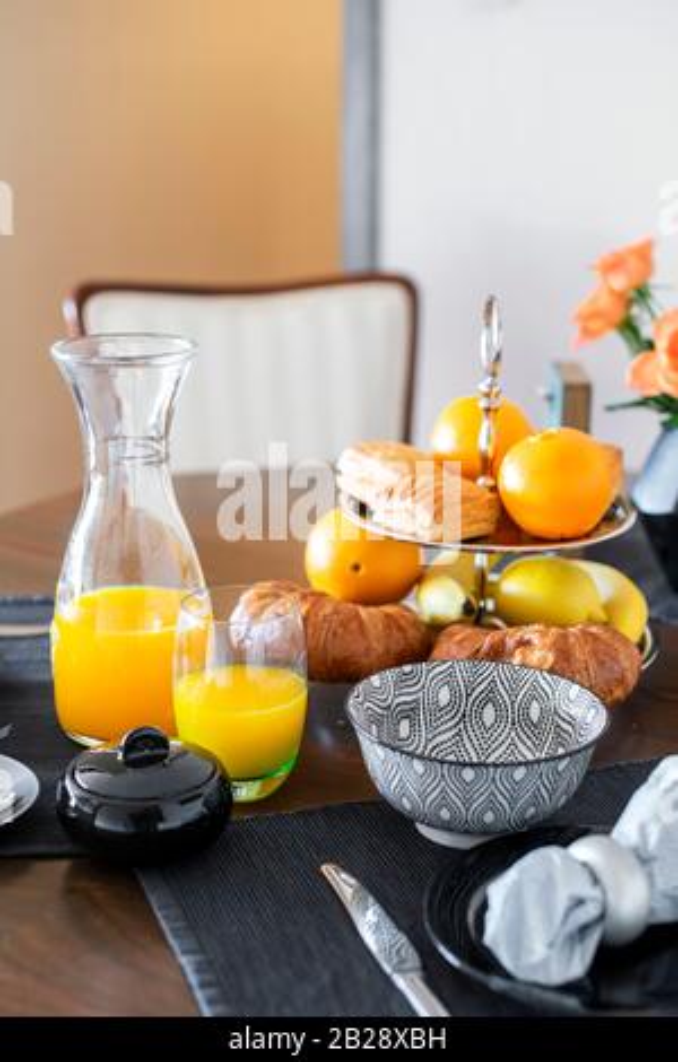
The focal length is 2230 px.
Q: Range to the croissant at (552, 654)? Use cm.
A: approx. 137.2 cm
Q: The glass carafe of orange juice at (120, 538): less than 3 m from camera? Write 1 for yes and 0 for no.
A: 1
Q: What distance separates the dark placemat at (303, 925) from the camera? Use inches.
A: approx. 46.7 in
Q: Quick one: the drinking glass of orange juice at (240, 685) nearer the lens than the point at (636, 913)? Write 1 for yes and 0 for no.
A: 0
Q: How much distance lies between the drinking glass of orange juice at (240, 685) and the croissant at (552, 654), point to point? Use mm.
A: approx. 196 mm
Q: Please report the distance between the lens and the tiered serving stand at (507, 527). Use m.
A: approx. 1.483 m
